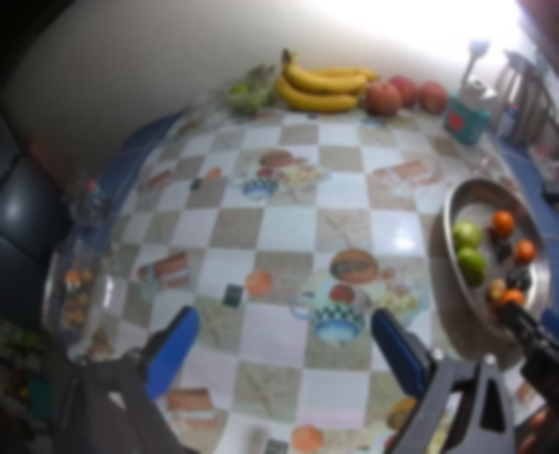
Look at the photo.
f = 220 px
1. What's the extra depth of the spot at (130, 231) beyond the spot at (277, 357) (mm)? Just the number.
117
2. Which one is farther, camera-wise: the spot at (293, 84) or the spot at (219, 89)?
spot at (219, 89)
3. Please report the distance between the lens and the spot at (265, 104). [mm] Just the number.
384
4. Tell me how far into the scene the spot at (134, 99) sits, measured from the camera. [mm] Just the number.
446
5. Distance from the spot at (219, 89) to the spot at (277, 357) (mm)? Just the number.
583
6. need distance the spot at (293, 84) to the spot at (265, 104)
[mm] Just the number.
78
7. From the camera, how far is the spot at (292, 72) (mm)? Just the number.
317
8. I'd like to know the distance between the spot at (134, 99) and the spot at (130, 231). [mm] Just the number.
518
